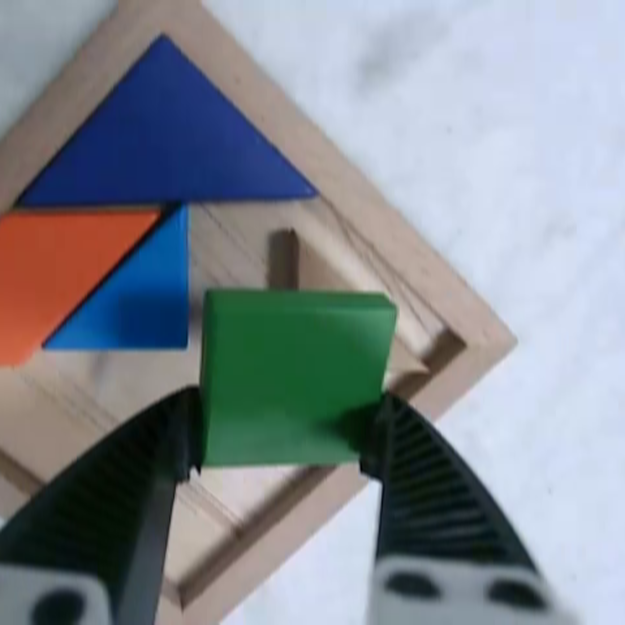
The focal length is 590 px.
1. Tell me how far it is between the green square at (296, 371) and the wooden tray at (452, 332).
The green square at (296, 371) and the wooden tray at (452, 332) are 5.7 cm apart.
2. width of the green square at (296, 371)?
Side to side, the width of the green square at (296, 371) is about 3.8 cm.
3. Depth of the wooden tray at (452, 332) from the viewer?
From where the picture was taken, the wooden tray at (452, 332) is about 15.4 cm away.
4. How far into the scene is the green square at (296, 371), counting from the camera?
Along the camera's viewing axis, the green square at (296, 371) is 11.8 cm out.
